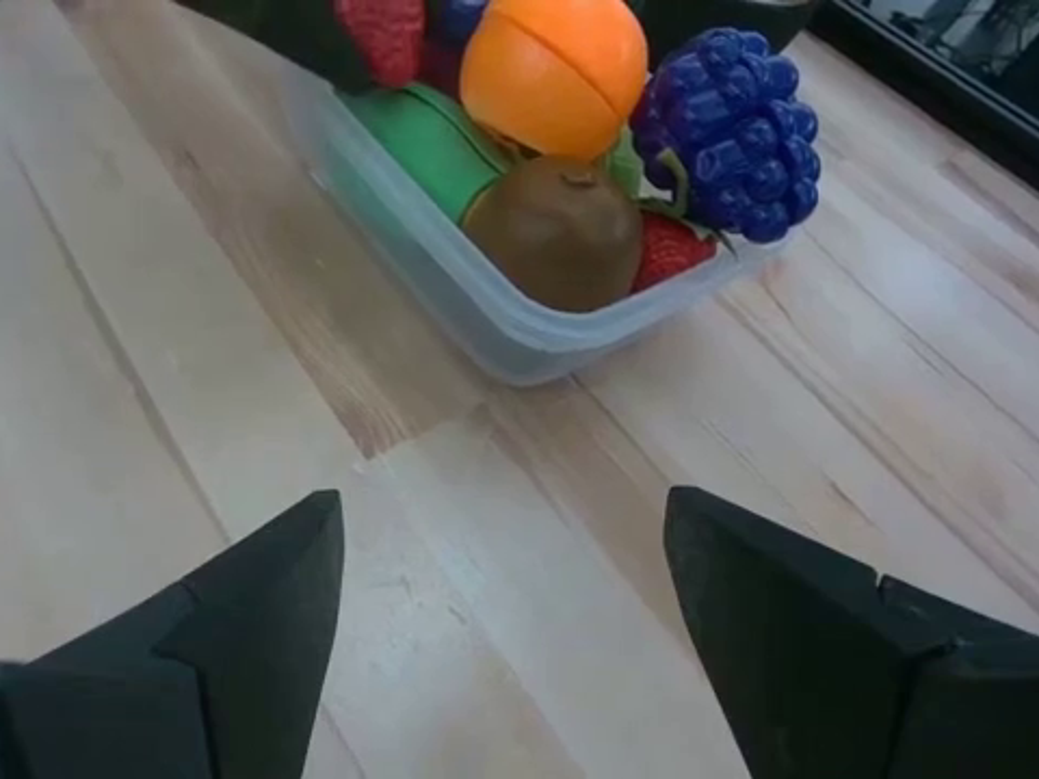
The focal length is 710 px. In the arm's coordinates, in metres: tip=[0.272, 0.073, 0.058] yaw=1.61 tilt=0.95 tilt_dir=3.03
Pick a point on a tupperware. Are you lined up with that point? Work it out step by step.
Tupperware: pixel (490, 304)
Going straight down, the gripper lands at: (413, 644)
Error right in the image: about 0.011 m
Error up in the image: about 0.077 m
Image right, in the arm's axes = (cos(yaw), sin(yaw)) = (cos(1.61), sin(1.61)) = (-0.039, 0.999)
Image up, in the arm's axes = (-sin(yaw), cos(yaw)) = (-0.999, -0.039)
Move = error right * image right + error up * image up = 0.011 * (-0.039, 0.999) + 0.077 * (-0.999, -0.039) = (-0.077, 0.008) m
New position = tip + move = (0.272, 0.073) + (-0.077, 0.008) = (0.195, 0.081) m
Length of the move = sqrt((-0.077)^2 + 0.008^2) = 0.077 m
Lined up (within 0.02 m)? 0.077 >= 0.02, so no
